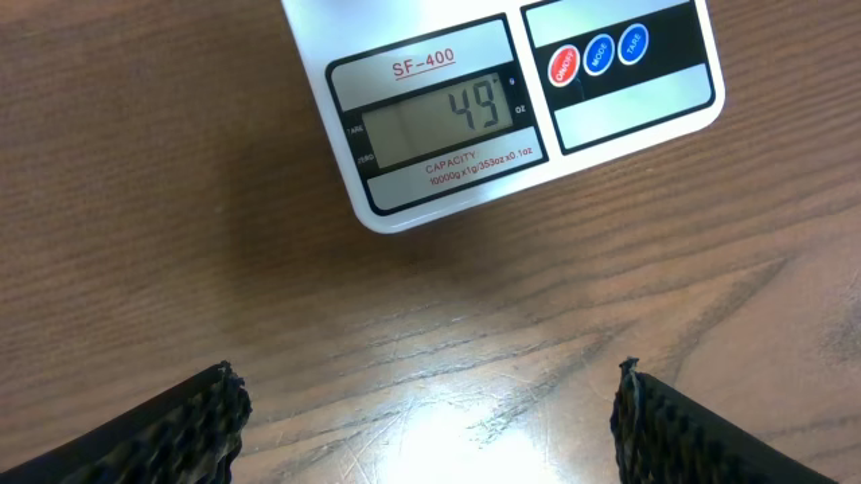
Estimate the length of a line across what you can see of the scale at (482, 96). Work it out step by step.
Physical size ≈ 15.0 cm
Edges: (322, 116), (716, 116)
Size in the image = 716 - 322 = 394 px
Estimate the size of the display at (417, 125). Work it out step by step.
Physical size ≈ 5.1 cm
Edges: (370, 141), (505, 98)
Size in the image = √((505 - 370)² + (141 - 98)²) = 142 px
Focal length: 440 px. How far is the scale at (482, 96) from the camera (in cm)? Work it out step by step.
Distance = focal length × physical size / size in the image = 440 × 15.0 / 394 = 16.8 cm
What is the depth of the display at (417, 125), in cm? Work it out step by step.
Distance = focal length × physical size / size in the image = 440 × 5.1 / 142 = 15.8 cm
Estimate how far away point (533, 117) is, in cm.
15.8
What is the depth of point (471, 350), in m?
0.169
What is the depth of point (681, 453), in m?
0.075
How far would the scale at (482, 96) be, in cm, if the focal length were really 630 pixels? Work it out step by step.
Distance = focal length × physical size / size in the image = 630 × 15.0 / 394 = 24.0 cm
